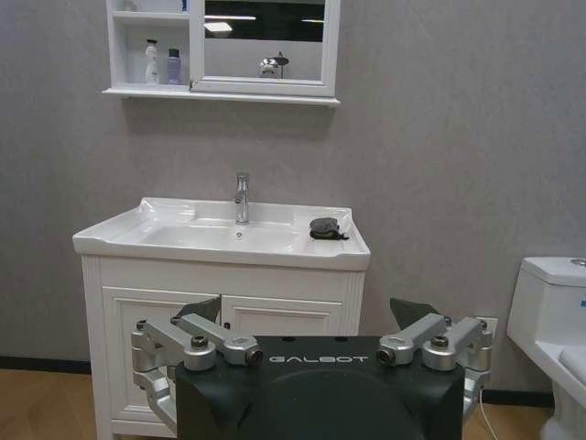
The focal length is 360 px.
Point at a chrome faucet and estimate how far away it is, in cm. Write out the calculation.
Location: (241, 199)
Opposite edges: (241, 172), (241, 225)
Size in pixels = 225 - 172 = 53 px
True size ≈ 18.4 cm
Distance from the camera = focal length × true size / size in pixels = 360 × 18.4 / 53 = 125.0 cm
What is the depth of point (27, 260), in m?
1.419
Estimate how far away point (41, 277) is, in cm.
143.3
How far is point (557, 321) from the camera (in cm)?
117.2
